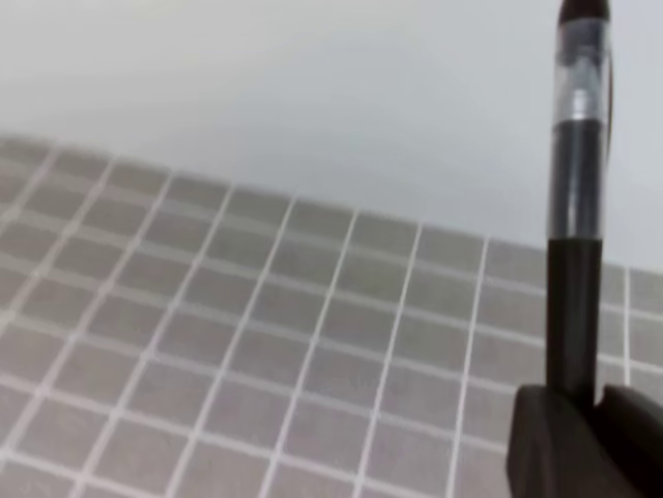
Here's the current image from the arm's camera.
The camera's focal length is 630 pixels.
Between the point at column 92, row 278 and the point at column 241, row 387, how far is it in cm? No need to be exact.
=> 13
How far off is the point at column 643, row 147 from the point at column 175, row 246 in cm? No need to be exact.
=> 31
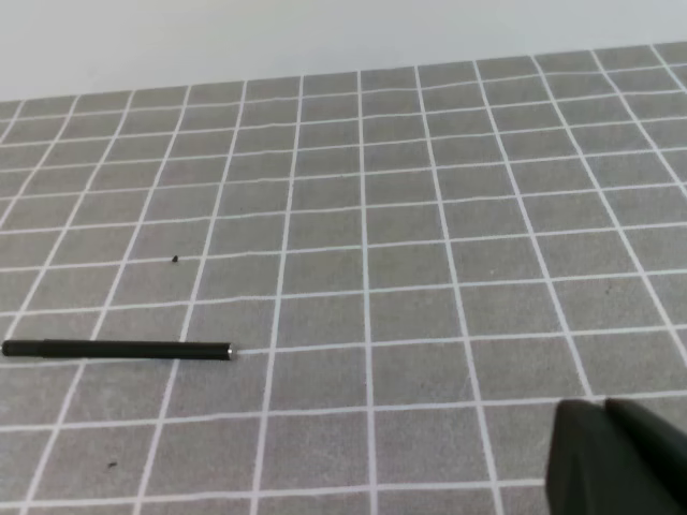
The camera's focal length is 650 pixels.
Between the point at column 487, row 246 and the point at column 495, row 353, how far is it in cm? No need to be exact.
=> 9
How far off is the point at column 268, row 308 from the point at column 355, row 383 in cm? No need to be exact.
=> 7
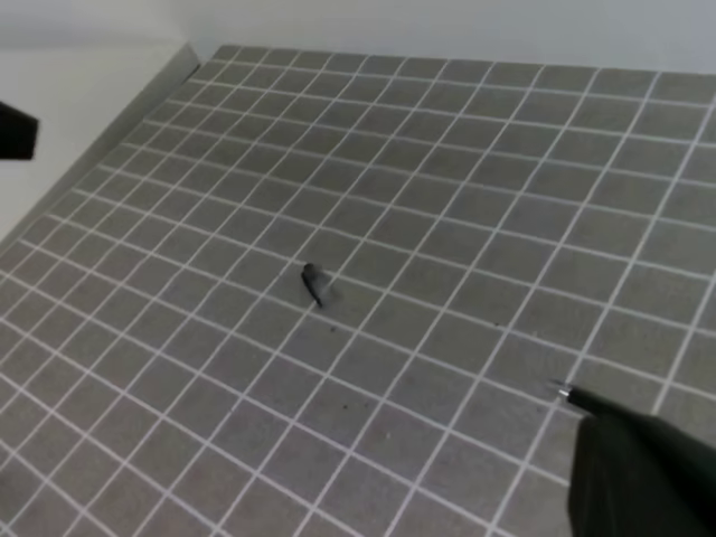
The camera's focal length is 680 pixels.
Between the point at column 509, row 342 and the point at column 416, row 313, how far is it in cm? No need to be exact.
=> 7
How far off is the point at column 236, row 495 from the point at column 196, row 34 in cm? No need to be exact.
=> 56
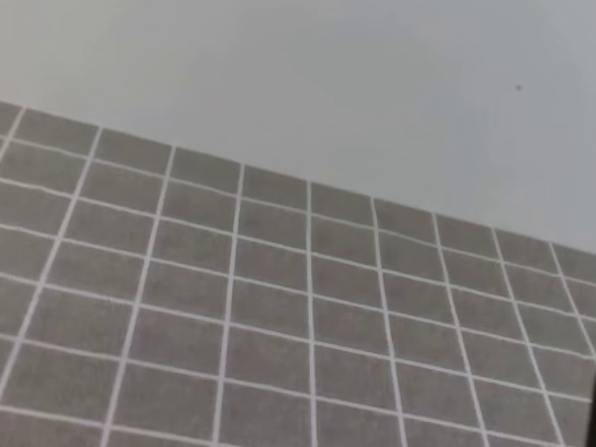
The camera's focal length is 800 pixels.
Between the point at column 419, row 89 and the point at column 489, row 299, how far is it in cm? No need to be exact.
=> 15
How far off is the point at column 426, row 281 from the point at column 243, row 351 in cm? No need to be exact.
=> 16
